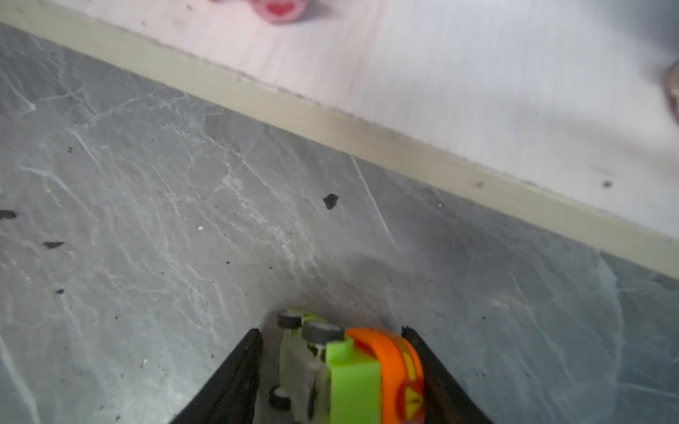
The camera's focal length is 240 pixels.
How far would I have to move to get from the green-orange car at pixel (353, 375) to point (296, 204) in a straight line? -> 7.1 cm.
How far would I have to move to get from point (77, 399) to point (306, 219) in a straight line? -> 10.7 cm.
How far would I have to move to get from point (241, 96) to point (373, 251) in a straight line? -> 8.1 cm.
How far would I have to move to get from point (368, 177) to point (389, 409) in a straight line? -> 8.6 cm.
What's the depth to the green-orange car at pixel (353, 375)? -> 6.1 cm.
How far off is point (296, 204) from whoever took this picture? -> 11.4 cm.
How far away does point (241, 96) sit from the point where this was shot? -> 6.0 cm.
